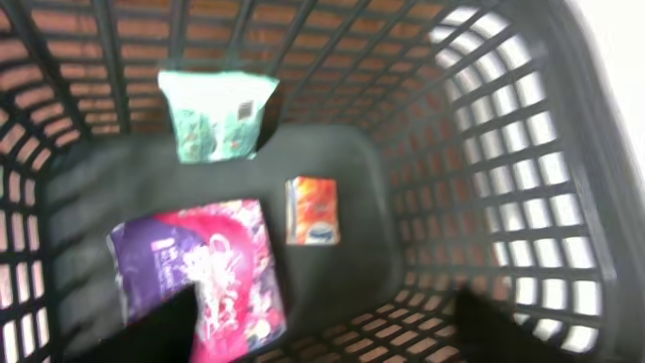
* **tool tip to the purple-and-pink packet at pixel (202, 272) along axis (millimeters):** 133
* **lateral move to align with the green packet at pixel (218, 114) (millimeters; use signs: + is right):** -84
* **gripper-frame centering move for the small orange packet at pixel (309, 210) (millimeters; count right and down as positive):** [-16, 111]
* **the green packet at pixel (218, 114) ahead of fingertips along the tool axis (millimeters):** 185
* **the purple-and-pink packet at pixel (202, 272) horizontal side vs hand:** left
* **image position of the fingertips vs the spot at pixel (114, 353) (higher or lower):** higher
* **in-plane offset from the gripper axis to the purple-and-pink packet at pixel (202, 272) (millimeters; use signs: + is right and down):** [-98, 109]
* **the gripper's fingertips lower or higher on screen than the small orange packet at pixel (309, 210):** lower
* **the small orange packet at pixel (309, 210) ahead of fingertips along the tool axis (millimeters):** 235
